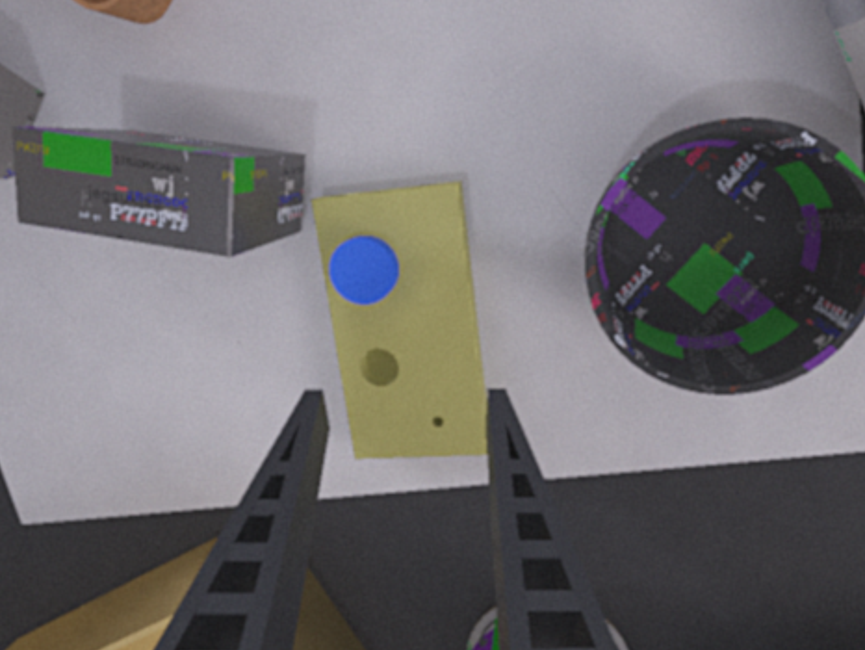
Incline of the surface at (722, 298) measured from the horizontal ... 0°
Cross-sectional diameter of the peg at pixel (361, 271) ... 2.3cm
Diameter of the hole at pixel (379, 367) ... 1.5cm
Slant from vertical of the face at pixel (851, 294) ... 3°
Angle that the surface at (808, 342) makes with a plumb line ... 4°
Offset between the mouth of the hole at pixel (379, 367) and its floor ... 0.8cm
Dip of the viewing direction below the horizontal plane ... 70°
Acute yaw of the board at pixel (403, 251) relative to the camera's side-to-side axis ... 83°
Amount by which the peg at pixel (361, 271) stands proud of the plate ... 0.7cm
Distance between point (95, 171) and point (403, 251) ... 9.4cm
